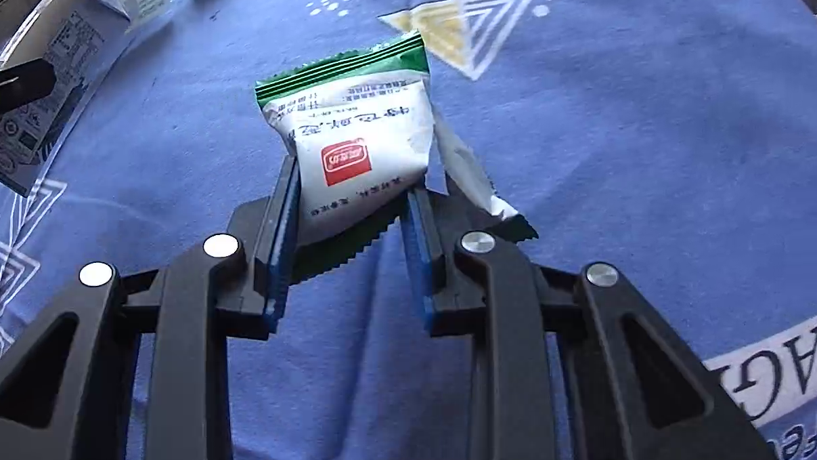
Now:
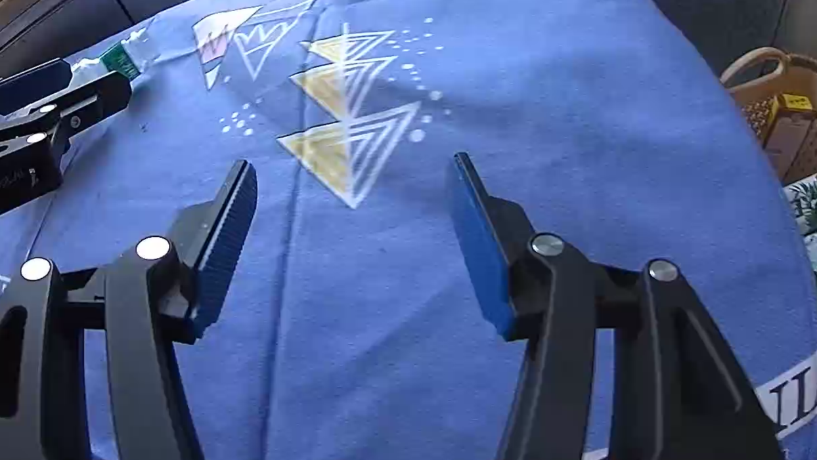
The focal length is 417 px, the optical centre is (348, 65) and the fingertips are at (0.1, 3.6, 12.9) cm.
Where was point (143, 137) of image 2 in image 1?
[213, 25]
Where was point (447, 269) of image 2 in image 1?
[588, 139]
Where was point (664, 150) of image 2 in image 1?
[772, 42]
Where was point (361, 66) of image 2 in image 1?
out of view
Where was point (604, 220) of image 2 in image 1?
[730, 97]
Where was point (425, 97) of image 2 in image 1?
out of view
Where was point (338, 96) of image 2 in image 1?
out of view
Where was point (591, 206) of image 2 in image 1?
[718, 83]
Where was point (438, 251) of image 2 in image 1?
[577, 120]
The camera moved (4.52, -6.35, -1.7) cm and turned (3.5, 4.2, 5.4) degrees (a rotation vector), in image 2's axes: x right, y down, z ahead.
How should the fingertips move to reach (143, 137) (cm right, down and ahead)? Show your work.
Match in image 1: (213, 25)
Lens distortion: too large to triangulate
Estimated depth ~ 32.4 cm
Right of the camera ~ -17.6 cm
Down from the camera ~ 6.2 cm
Offset = (right, down, depth) - fingertips = (-17.6, 6.2, 32.4) - (0.1, 3.6, 12.9) = (-17.7, 2.6, 19.5) cm
Between the fingers? no
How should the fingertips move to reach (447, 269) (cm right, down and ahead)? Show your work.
Match in image 1: (588, 139)
Lens distortion: too large to triangulate
Estimated depth ~ 17.2 cm
Right of the camera ~ 4.6 cm
Down from the camera ~ 9.4 cm
Offset = (right, down, depth) - fingertips = (4.6, 9.4, 17.2) - (0.1, 3.6, 12.9) = (4.5, 5.8, 4.3) cm
Between the fingers? no
